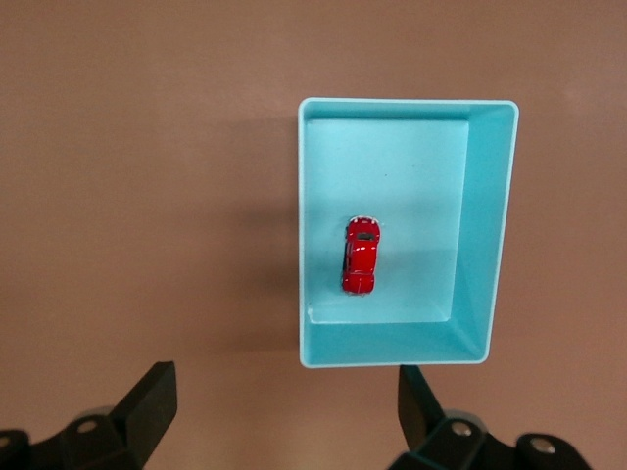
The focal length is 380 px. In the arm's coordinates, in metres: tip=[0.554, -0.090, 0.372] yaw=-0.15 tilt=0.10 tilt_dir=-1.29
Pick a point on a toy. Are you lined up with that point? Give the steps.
Toy: pixel (359, 254)
Going straight down, the gripper lands at: (294, 225)
Gap right in the picture ≈ 0.084 m
Gap up in the picture ≈ -0.032 m
Picture right, in the arm's axes = (cos(yaw), sin(yaw)) = (cos(-0.15), sin(-0.15)) = (0.989, -0.149)
Picture up, in the arm's axes = (-sin(yaw), cos(yaw)) = (0.149, 0.989)
Move = gap right × picture right + gap up × picture up = 0.084 × (0.989, -0.149) + (-0.032) × (0.149, 0.989) = (0.078, -0.044) m
Goal = tip + move = (0.554, -0.090) + (0.078, -0.044) = (0.632, -0.134) m
Distance to move = √(0.078² + (-0.044)²) = 0.090 m
Lined up (within 0.02 m)? 0.090 ≥ 0.02, so no
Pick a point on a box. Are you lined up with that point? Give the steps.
Box: pixel (486, 226)
Going straight down, the gripper lands at: (294, 225)
Gap right in the picture ≈ 0.239 m
Gap up in the picture ≈ 0.007 m
Picture right, in the arm's axes = (cos(yaw), sin(yaw)) = (cos(-0.15), sin(-0.15)) = (0.989, -0.149)
Picture up, in the arm's axes = (-sin(yaw), cos(yaw)) = (0.149, 0.989)
Move = gap right × picture right + gap up × picture up = 0.239 × (0.989, -0.149) + 0.007 × (0.149, 0.989) = (0.237, -0.029) m
Goal = tip + move = (0.554, -0.090) + (0.237, -0.029) = (0.791, -0.119) m
Distance to move = √(0.237² + (-0.029)²) = 0.239 m
Lined up (within 0.02 m)? 0.239 ≥ 0.02, so no
